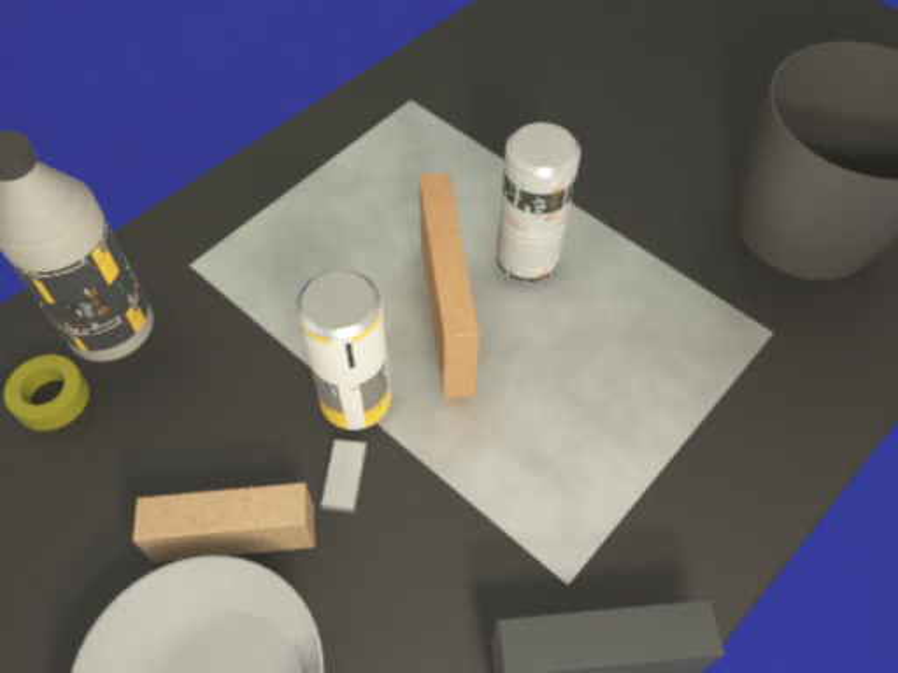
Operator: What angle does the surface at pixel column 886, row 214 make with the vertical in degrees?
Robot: 5
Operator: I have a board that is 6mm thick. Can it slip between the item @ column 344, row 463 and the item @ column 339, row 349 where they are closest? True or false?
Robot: True.
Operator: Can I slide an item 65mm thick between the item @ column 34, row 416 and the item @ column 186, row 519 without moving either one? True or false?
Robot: True.
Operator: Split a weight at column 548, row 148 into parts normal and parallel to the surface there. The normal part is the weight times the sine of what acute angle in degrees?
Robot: 90
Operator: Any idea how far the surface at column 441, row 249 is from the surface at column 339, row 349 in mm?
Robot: 125
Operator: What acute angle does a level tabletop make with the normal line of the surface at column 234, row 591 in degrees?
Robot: 20
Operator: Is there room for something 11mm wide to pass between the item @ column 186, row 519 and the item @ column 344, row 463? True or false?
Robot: False.
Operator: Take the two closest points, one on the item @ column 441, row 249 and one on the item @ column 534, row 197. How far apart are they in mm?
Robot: 37
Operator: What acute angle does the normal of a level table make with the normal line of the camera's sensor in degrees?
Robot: 32
